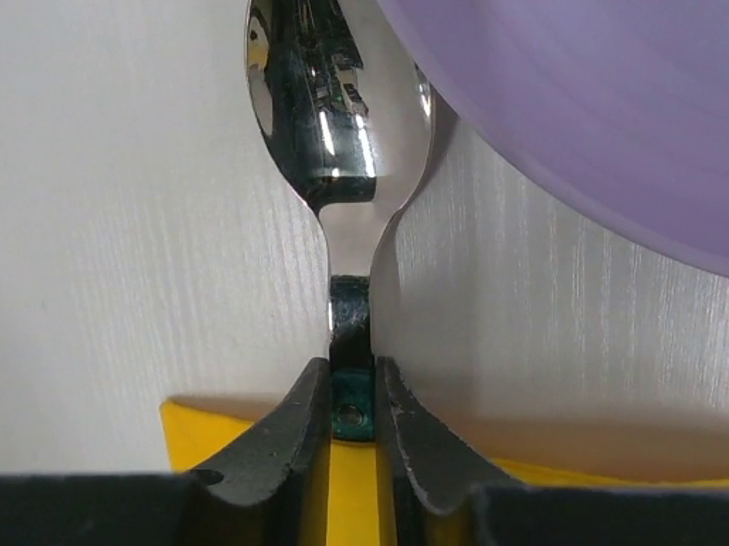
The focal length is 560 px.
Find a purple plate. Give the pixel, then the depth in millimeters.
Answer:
(624,104), 108 millimeters

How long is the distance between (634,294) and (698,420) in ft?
0.111

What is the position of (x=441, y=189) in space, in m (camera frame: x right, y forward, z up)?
(0.018, 0.131, 0.019)

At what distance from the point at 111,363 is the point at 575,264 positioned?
14.7 centimetres

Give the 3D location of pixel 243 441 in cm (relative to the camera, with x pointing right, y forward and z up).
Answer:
(-2.0, 8.9, -2.7)

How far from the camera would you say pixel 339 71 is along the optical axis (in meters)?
0.117

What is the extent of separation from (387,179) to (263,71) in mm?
35

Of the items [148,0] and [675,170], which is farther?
[148,0]

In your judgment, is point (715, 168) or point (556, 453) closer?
point (715, 168)

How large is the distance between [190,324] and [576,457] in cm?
11.4

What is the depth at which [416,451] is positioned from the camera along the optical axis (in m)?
0.084

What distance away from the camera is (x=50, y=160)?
0.167 metres

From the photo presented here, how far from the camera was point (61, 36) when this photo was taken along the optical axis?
0.504ft

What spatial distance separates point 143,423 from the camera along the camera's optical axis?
18.5cm

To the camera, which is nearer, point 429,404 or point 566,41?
point 566,41

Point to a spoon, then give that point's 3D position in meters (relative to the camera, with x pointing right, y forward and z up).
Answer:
(335,90), at (-0.006, 0.118, 0.038)

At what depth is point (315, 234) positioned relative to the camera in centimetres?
14.5

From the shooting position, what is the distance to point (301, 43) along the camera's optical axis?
0.382 feet

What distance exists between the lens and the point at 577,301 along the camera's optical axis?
5.01 inches
